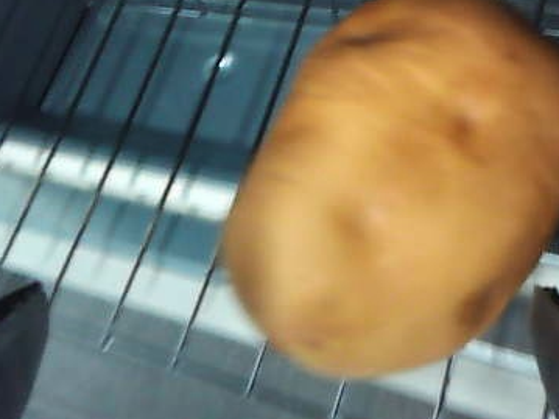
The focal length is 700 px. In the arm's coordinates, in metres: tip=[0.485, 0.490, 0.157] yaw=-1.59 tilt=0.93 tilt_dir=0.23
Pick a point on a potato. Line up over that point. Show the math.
Potato: at (410, 175)
Spot straight below the gripper: (301, 301)
Gap right in the image ≈ 0.026 m
Gap up in the image ≈ 0.013 m
Image right, in the arm's axes = (cos(yaw), sin(yaw)) = (cos(-1.59), sin(-1.59)) = (-0.019, -1.000)
Image up, in the arm's axes = (-sin(yaw), cos(yaw)) = (1.000, -0.019)
Move = gap right · image right + gap up · image up = 0.026 · (-0.019, -1.000) + 0.013 · (1.000, -0.019) = (0.013, -0.026) m
Goal = tip + move = (0.485, 0.490) + (0.013, -0.026) = (0.498, 0.464) m
Distance to move = √(0.013² + (-0.026)²) = 0.029 m
Lined up to begin with (within 0.02 m)? 0.029 ≥ 0.02, so no
